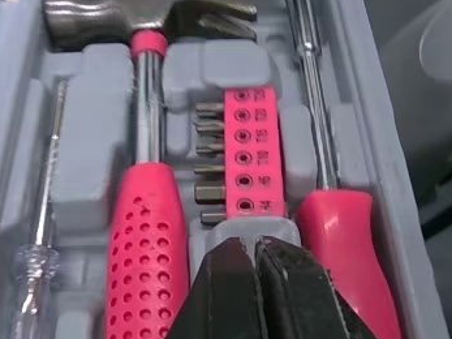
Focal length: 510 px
Query: How much distance lies between the pink screwdriver and the pink bit holder, point to point?
Result: 1.9 inches
Query: Hey, which is nearer the camera, the pink bit holder or the pink screwdriver?
Result: The pink screwdriver
Query: Do you know how wide the pink bit holder is?
Result: 0.6 inches
